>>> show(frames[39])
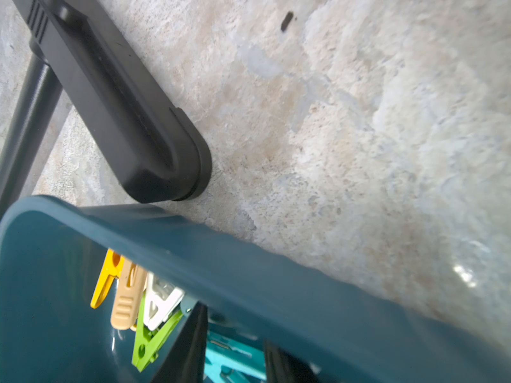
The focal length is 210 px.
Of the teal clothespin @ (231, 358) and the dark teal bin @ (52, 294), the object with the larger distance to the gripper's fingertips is the dark teal bin.
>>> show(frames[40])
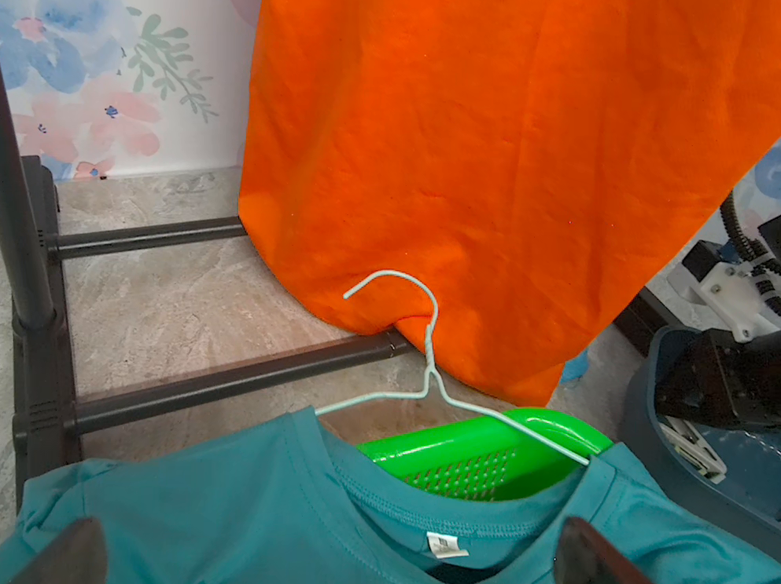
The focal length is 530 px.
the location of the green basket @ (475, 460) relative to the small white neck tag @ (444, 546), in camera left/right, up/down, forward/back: 0.025 m right, 0.035 m up and 0.027 m forward
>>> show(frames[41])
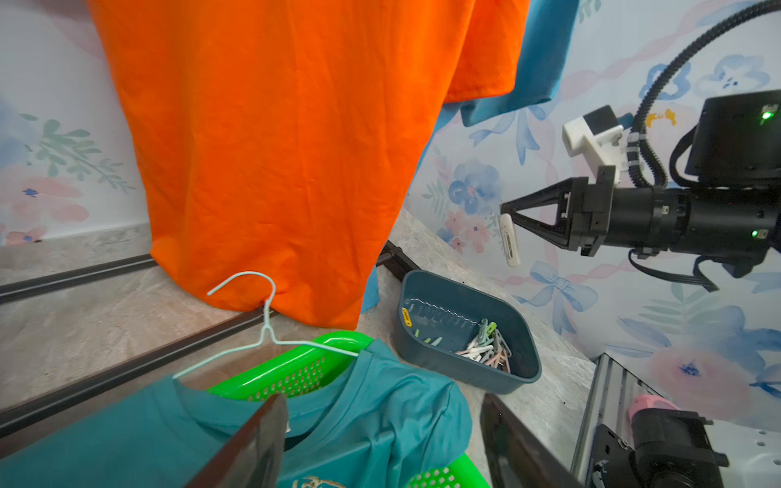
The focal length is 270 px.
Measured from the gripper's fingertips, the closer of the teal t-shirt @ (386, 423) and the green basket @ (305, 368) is the teal t-shirt.
